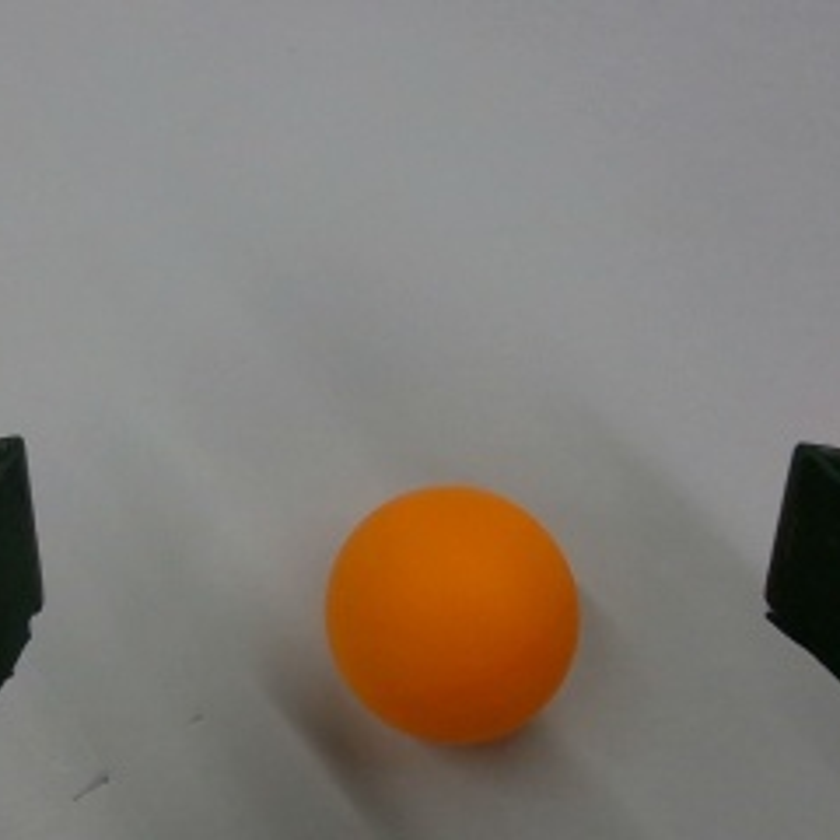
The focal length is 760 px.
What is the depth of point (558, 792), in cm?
13.0
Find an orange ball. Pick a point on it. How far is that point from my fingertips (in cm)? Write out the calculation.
Where the fingertips would meet: pixel (398, 462), depth ≈ 11.2 cm
Orange ball: pixel (449, 610), depth ≈ 10.8 cm
Ahead = object depth − fingertip depth = 10.8 − 11.2 = -0.4 cm
Right of the fingertips ≈ 0.7 cm
Down from the fingertips ≈ 2.1 cm
Straight-line distance = √(ahead² + right² + down²) = √((-0.4)² + 0.7² + 2.1²) = 2.2 cm
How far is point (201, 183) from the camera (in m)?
0.187
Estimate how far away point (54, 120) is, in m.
0.194
